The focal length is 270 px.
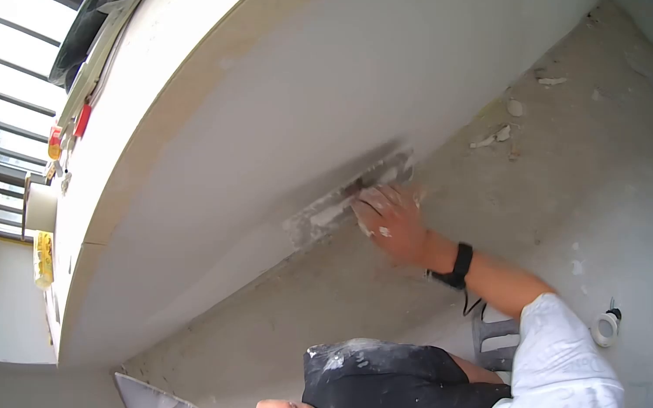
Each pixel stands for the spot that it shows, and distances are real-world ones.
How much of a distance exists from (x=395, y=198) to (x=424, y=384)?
0.239m

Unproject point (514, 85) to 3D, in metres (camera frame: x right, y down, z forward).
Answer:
(0.463, -0.279, 0.485)

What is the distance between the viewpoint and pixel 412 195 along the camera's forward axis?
359mm

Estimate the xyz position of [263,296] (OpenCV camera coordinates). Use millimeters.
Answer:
(-179, 269, 728)

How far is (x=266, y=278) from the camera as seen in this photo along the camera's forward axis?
2.418ft

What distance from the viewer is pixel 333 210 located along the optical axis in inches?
15.68

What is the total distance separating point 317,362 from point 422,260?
204mm

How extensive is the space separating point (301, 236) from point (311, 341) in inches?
16.71

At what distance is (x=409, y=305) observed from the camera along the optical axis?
22.22 inches

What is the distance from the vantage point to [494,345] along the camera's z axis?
0.408 m

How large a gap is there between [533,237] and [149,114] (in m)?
0.670

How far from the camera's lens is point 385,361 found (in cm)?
24.9

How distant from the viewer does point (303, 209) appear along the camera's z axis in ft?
1.216

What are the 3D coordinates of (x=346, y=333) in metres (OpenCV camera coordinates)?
(0.054, 0.330, 0.625)

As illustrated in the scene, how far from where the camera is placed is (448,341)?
0.516 meters

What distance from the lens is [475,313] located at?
47.1 cm
